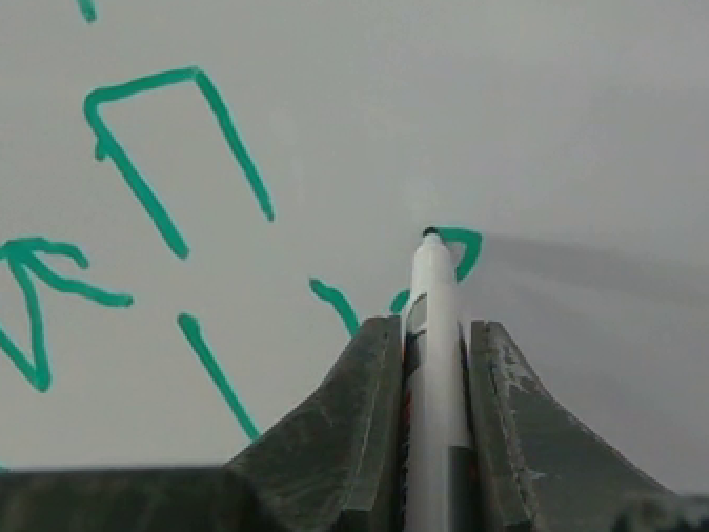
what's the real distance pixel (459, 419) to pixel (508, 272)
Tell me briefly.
Just about 82 millimeters.
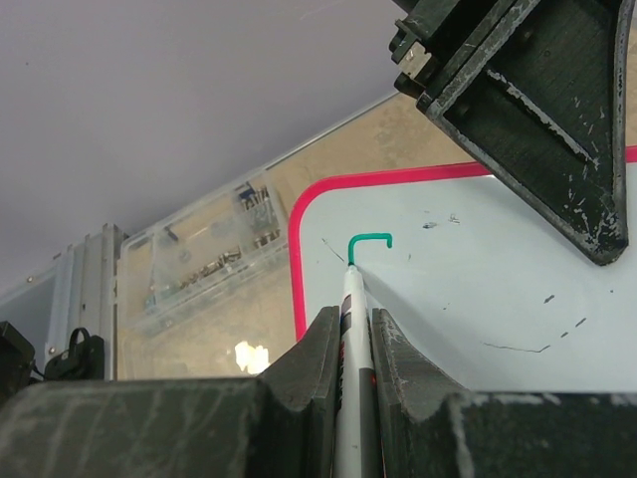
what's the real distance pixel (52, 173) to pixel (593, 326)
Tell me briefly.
Just about 625 millimeters.
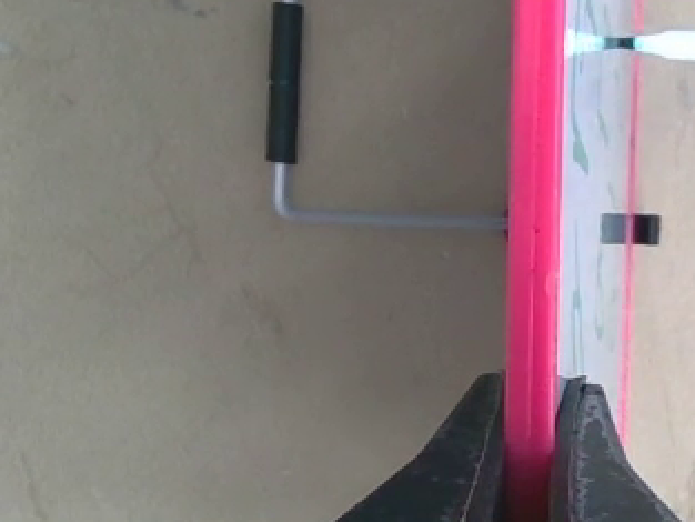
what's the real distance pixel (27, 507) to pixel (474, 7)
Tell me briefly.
Just about 229 millimeters.
